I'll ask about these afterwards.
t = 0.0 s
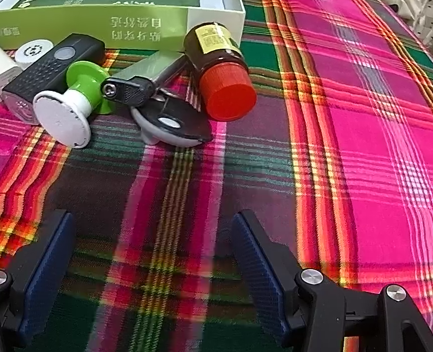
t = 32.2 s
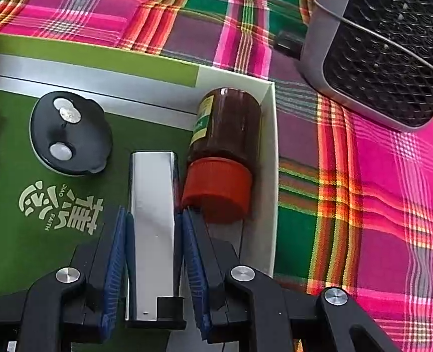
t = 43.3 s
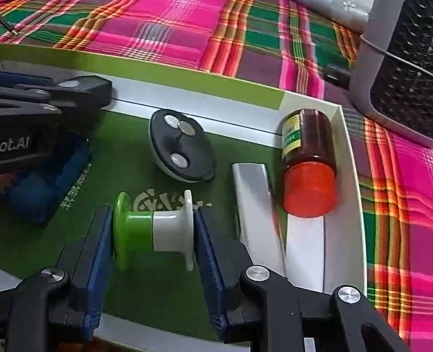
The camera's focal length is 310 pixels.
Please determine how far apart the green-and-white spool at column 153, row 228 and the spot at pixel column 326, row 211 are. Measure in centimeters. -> about 9.0 centimeters
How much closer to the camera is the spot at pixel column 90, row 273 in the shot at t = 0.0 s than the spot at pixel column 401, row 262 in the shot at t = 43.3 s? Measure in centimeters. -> 5.0 centimeters
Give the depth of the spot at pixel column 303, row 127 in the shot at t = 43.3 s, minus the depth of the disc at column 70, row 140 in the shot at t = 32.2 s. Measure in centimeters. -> 4.2 centimeters
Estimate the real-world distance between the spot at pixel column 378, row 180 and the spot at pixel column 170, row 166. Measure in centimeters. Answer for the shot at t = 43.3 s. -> about 14.3 centimeters
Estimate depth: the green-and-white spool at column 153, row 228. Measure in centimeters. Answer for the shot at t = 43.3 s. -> about 11.4 centimeters
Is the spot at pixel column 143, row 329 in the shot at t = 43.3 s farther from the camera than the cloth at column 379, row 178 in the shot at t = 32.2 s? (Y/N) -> N
